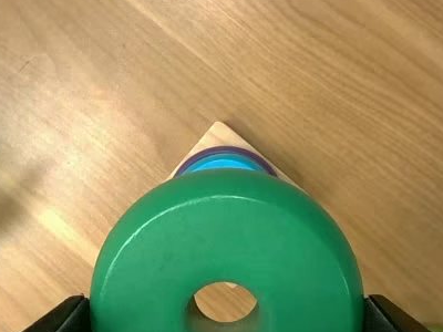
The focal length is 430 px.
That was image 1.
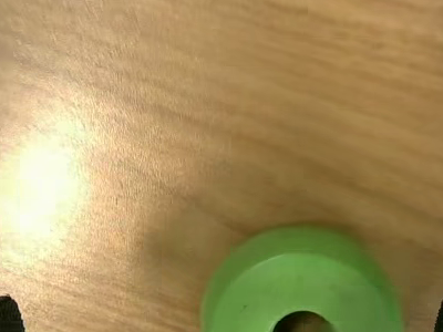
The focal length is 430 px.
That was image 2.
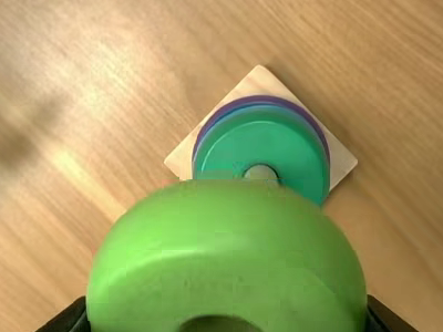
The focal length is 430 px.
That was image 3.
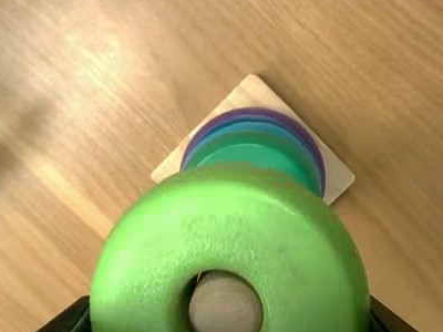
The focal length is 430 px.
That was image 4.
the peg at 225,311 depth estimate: 8 centimetres
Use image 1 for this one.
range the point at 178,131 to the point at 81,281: 13 centimetres
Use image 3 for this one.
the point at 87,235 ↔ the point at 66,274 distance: 3 centimetres
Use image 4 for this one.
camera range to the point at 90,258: 28 centimetres
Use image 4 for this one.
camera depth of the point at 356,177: 26 centimetres
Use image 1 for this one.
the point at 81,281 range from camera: 32 centimetres
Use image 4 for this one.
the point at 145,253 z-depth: 8 centimetres
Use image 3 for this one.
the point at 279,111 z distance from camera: 20 centimetres
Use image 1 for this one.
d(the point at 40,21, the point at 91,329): 29 centimetres
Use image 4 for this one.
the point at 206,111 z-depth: 26 centimetres
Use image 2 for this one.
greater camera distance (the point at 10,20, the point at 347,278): the point at 10,20
